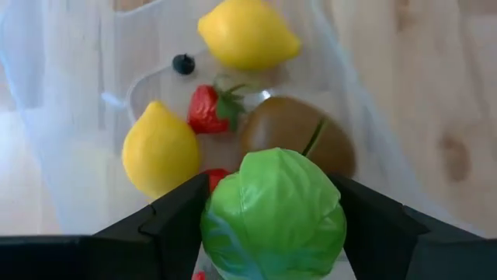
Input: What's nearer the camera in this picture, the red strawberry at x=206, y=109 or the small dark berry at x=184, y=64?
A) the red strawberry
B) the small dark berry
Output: A)
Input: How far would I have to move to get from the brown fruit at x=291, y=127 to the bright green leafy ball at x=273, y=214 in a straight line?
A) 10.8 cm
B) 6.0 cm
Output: B)
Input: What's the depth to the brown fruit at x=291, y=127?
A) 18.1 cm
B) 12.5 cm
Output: B)
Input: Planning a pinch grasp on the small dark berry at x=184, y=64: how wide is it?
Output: 1.5 cm
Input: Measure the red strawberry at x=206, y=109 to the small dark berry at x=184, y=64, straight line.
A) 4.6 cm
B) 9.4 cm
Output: A)
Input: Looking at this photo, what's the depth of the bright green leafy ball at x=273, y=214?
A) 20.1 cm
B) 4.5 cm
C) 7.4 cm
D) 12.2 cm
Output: C)
